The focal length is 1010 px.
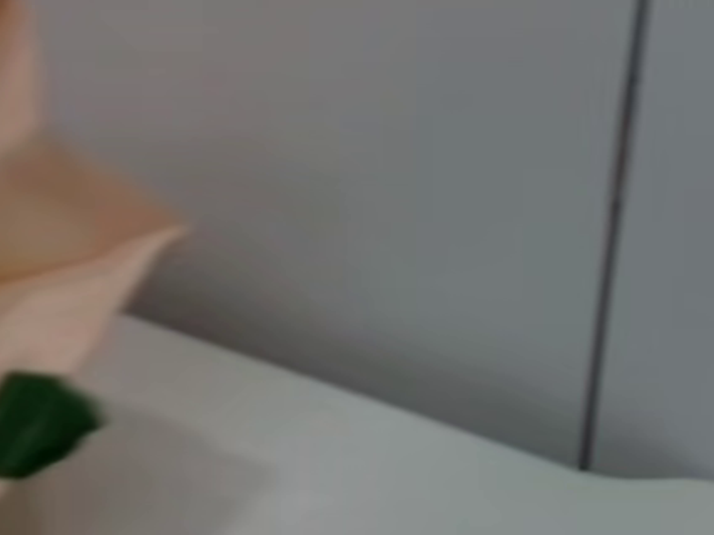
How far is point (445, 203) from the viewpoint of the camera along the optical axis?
45.9cm

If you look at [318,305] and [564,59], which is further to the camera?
[318,305]

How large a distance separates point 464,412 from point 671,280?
13.5 centimetres

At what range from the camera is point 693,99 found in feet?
1.225

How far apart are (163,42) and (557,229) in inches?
8.48

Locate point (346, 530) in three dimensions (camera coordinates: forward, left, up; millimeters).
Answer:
(404, 4, -106)

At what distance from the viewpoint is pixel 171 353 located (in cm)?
53.4

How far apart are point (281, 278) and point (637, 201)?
20.5cm

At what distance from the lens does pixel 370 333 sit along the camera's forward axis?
519mm

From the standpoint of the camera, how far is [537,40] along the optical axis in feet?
1.299

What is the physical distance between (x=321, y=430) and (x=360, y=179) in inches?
4.68

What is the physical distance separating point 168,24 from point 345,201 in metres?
0.119

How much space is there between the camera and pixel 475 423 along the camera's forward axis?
50.4 cm

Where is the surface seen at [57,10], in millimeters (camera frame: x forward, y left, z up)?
(534, 150, 130)

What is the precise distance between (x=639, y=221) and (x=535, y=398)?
0.109 metres

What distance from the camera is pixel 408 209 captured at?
18.58 inches

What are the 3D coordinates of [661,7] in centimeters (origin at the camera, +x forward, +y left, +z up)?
(36.4, -11.0, 9.4)

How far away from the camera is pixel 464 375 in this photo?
49.6 centimetres

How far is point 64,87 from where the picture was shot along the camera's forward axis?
0.557 meters
